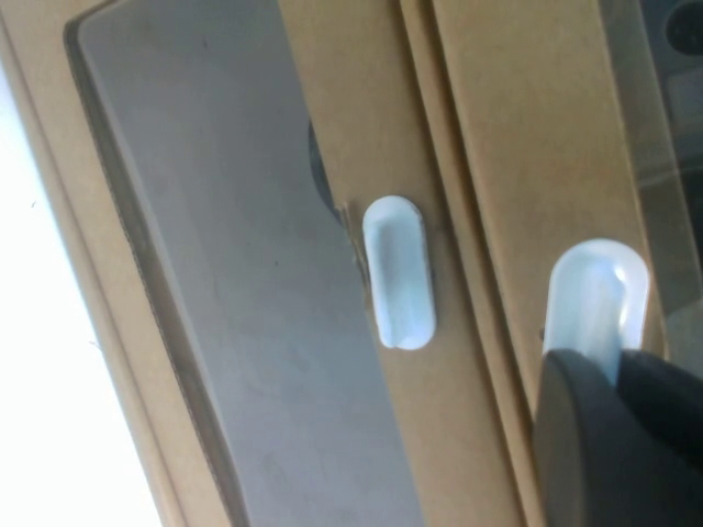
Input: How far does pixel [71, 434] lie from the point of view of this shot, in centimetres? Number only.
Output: 22.9
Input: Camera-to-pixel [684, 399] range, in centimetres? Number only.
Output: 9.2
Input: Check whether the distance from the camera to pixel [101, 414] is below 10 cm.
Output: no
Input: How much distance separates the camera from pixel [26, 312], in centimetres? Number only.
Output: 22.2
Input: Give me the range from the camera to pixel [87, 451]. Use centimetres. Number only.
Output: 23.3
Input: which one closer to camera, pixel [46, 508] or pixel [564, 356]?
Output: pixel [564, 356]
